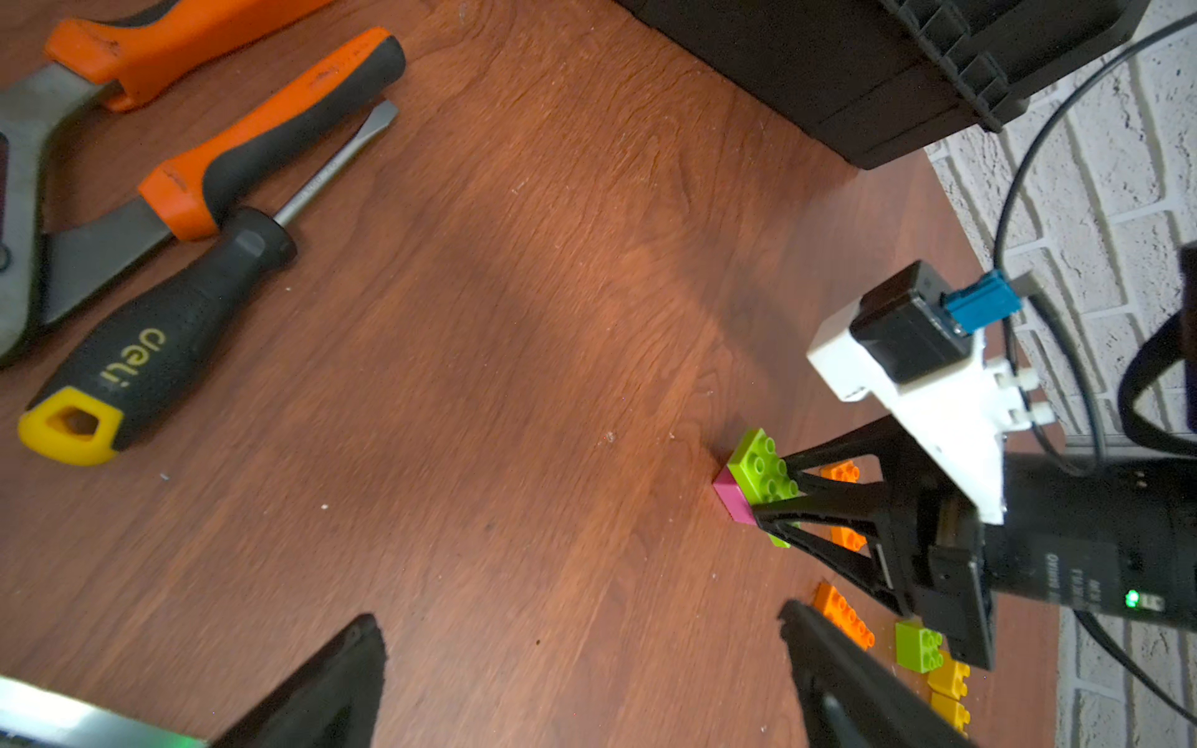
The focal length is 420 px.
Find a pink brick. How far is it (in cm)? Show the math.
Location: (732, 498)
Edges: (718, 475), (749, 524)
Apparent span = sqrt((749 - 718)^2 + (524 - 475)^2) = 58 px
Actual span: about 3.8 cm
Depth = focal length * actual span / apparent span = 420 * 3.8 / 58 = 27.5 cm
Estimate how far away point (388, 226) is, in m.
0.179
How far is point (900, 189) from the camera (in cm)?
45.7
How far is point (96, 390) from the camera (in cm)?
11.3
